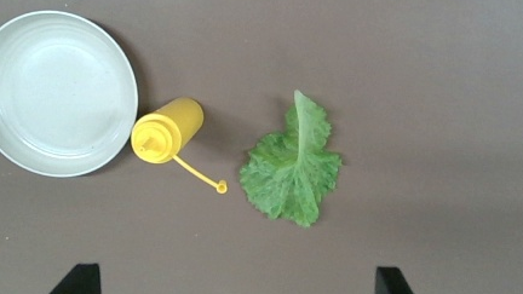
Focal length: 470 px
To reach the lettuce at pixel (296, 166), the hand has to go right.
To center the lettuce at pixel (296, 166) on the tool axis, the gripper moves 4.2 centimeters right and 5.6 centimeters down.
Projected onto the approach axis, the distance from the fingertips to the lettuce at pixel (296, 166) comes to 39.0 centimeters.
